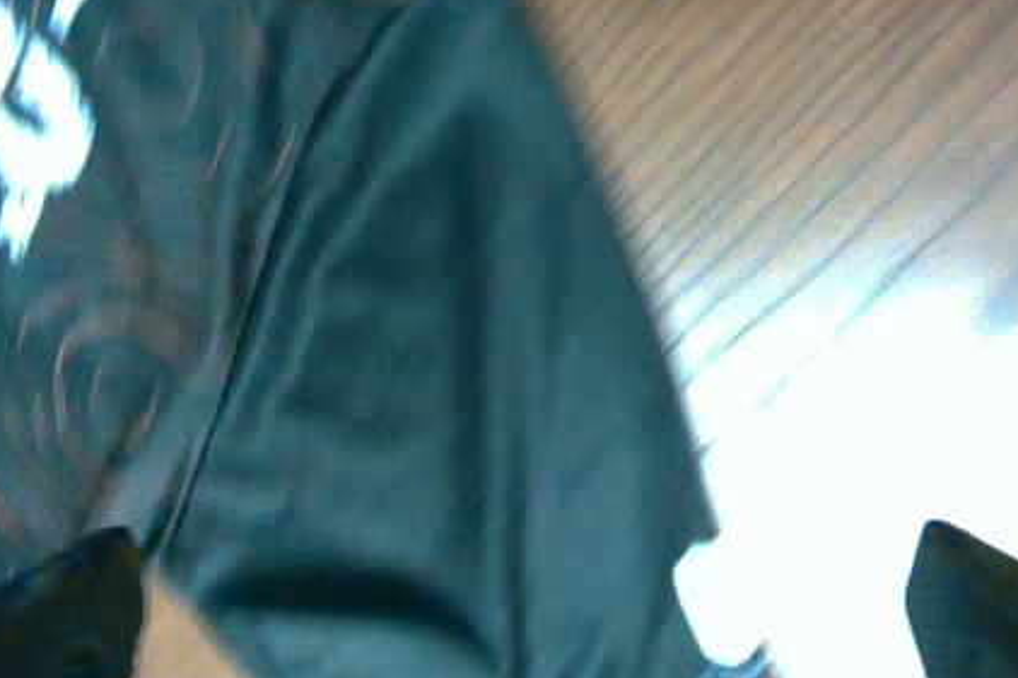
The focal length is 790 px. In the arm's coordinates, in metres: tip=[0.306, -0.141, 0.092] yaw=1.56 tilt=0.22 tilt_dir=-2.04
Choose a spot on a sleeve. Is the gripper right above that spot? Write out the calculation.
Sleeve: at (454, 428)
Going straight down, the gripper lands at: (606, 309)
Gap right in the image ≈ -0.040 m
Gap up in the image ≈ -0.038 m
Image right, in the arm's axes = (cos(yaw), sin(yaw)) = (cos(1.56), sin(1.56)) = (0.011, 1.000)
Image up, in the arm's axes = (-sin(yaw), cos(yaw)) = (-1.000, 0.011)
Move = gap right × image right + gap up × image up = -0.040 × (0.011, 1.000) + (-0.038) × (-1.000, 0.011) = (0.038, -0.040) m
Target = tip + move = (0.306, -0.141) + (0.038, -0.040) = (0.344, -0.181) m
Distance to move = √(0.038² + (-0.040)²) = 0.055 m
Lined up (within 0.02 m)? 0.055 ≥ 0.02, so no
